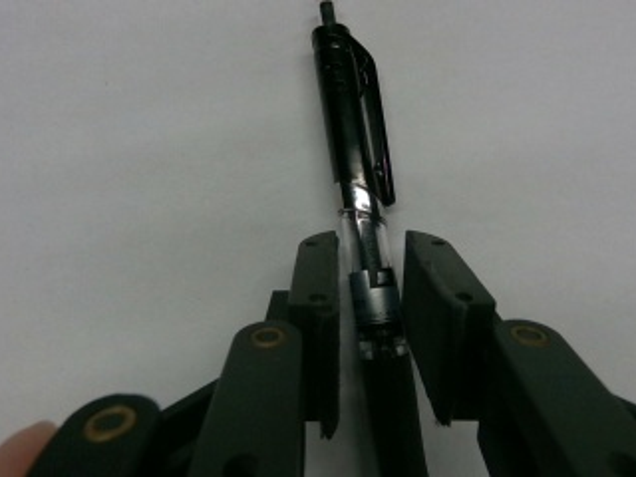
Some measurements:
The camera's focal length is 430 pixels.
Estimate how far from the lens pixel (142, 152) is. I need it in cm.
Looks like 12 centimetres.

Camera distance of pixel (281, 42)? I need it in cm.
Looks like 12 centimetres.

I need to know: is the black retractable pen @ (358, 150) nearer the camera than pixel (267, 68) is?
Yes.

